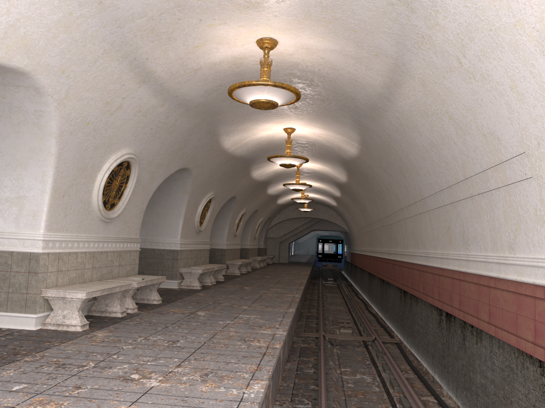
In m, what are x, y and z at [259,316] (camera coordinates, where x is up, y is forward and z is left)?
(-1.90, 7.98, 0.22)

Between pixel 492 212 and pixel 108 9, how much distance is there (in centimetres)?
478

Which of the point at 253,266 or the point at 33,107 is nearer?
the point at 33,107

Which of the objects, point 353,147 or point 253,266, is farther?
point 253,266

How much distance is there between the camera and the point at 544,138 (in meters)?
3.96

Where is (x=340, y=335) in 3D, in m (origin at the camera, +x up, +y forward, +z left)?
(-3.25, 11.64, -1.67)

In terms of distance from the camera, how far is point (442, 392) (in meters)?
7.62

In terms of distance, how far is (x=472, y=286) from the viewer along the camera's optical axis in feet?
20.5

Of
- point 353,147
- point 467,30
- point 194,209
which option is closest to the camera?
point 467,30

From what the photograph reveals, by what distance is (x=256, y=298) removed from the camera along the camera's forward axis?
34.8 feet

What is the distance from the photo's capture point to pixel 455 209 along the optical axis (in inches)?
271

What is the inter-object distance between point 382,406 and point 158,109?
5.77 meters

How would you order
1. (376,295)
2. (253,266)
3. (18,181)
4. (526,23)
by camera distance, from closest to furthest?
(526,23)
(18,181)
(376,295)
(253,266)

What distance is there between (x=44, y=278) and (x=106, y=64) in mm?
2870

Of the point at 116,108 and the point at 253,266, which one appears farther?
the point at 253,266

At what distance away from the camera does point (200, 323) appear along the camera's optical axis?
7040mm

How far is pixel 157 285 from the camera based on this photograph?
29.3 ft

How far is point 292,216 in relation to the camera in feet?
99.7

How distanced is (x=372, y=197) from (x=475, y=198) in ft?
27.6

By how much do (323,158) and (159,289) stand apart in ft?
20.3

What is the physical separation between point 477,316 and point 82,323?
5061 mm

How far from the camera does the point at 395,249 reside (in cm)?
1274

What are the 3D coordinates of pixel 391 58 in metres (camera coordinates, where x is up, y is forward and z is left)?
(1.77, 5.74, -1.45)
